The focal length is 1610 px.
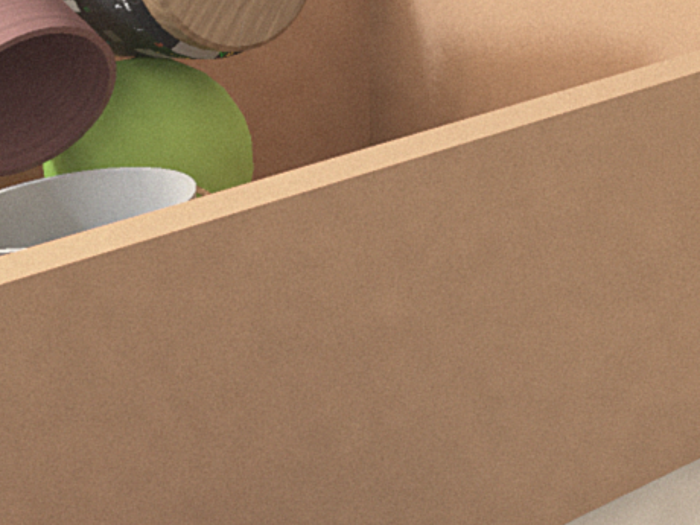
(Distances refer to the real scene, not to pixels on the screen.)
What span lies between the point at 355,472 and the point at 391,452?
0.048ft

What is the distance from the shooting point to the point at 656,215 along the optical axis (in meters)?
0.556

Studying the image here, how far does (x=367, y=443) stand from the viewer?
0.517 metres

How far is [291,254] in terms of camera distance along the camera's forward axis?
18.36 inches

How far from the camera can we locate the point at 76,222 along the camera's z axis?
1.894ft

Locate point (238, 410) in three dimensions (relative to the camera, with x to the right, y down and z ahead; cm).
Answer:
(-3.3, 4.4, 47.9)

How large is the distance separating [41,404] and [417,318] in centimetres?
12.7

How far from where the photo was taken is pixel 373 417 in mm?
514

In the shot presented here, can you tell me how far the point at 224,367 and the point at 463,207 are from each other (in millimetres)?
91

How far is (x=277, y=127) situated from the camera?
81.2cm

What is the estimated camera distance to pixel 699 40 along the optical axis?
0.627 meters

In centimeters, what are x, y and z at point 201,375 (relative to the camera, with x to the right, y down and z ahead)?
(-4.2, 3.2, 46.5)

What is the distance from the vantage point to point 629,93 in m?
0.522

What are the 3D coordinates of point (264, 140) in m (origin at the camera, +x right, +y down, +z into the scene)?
(-0.043, -0.061, 0.810)

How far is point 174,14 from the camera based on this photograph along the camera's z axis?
57.4 cm
